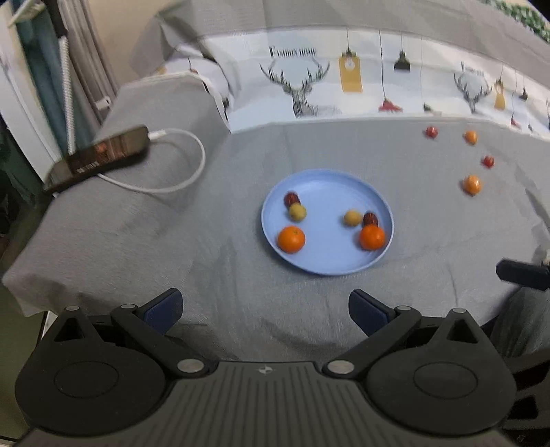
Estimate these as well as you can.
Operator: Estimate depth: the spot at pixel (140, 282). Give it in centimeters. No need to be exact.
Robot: Around 22 centimeters
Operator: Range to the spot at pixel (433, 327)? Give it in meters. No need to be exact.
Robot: Around 0.08 meters
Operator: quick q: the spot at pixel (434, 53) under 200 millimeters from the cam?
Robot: No
